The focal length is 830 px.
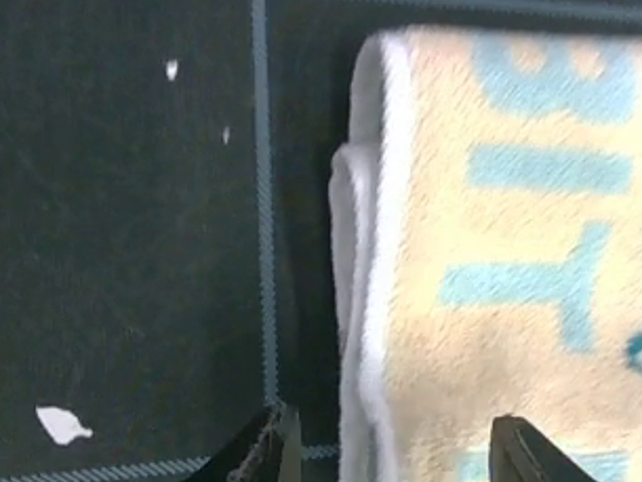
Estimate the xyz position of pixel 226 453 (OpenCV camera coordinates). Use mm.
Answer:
(-14, 31, 120)

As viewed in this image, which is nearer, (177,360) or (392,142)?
(392,142)

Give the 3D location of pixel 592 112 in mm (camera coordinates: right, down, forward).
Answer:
(60, -28, 180)

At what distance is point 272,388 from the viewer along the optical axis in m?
0.193

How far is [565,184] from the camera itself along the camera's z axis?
17.9 centimetres

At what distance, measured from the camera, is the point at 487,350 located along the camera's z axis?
0.181 metres

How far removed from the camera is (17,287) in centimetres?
18.2

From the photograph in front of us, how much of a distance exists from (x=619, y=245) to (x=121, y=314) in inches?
4.48

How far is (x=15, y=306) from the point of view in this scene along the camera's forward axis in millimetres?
181

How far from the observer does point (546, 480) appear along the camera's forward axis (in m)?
0.101

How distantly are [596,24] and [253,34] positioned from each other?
8.9cm

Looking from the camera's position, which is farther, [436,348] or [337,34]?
[337,34]

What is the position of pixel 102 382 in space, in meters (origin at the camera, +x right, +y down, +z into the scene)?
(-0.048, 0.031, 0.185)

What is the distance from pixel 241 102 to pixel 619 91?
0.085 m

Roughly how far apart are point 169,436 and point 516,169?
0.319 ft

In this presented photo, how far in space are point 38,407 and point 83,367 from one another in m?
0.012

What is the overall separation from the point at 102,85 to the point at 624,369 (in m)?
0.134

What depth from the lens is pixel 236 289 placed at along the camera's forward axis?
7.56 inches

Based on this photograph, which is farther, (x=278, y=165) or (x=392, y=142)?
(x=278, y=165)

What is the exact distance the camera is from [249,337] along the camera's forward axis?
0.192 metres

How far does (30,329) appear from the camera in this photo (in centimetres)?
18.2
